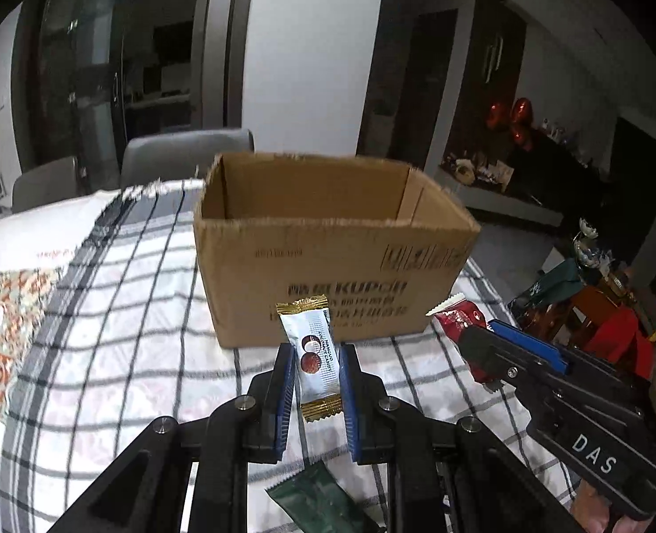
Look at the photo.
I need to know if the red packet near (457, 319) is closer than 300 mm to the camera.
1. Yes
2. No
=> 1
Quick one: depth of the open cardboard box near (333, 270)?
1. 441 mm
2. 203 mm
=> 2
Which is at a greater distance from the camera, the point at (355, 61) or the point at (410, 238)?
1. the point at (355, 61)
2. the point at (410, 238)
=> 1
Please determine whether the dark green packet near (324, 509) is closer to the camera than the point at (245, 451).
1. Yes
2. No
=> 2
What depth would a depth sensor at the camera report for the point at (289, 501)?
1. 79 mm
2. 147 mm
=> 2
